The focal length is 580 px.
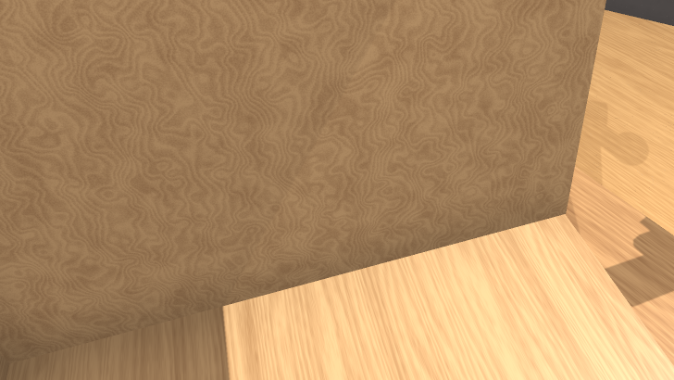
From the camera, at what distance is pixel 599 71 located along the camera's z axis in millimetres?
2370

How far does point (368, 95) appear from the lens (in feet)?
0.828

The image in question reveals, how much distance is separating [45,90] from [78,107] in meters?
0.012

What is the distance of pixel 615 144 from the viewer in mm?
2050

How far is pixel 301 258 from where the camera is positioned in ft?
1.023

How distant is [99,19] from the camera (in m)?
0.208

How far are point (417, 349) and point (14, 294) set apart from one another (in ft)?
0.643

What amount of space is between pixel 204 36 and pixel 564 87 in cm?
16.5

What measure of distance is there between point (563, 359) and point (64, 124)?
0.241 m

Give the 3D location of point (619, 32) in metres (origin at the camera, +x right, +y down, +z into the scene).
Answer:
(1.255, -0.696, 2.554)

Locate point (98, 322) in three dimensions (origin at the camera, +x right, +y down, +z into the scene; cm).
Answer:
(-12.5, 6.9, 31.1)

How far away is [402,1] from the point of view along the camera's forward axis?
22.7cm

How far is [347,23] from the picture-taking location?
0.748 feet

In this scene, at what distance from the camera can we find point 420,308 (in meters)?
0.304

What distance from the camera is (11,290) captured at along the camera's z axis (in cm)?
28.3

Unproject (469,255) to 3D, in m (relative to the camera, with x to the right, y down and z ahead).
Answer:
(0.075, 0.037, 0.324)
